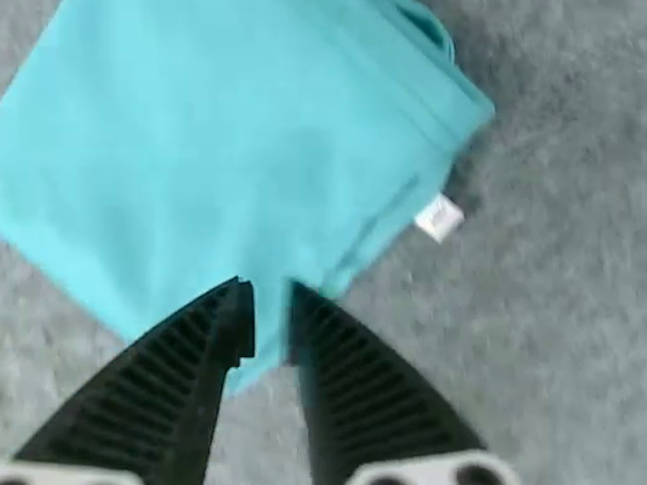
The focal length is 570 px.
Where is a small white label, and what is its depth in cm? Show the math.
Location: (439, 218)
Edge pixels: (426, 232), (454, 203)
Apparent span = √((454 - 426)² + (232 - 203)²) = 40 px
Real span ≈ 1.4 cm
Depth = focal length · real span / apparent span = 570 · 1.4 / 40 = 19.9 cm
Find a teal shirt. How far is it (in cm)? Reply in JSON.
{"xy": [212, 139], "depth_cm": 20.1}
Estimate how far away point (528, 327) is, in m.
0.221
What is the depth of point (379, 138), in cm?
18.8
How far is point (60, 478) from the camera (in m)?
0.076
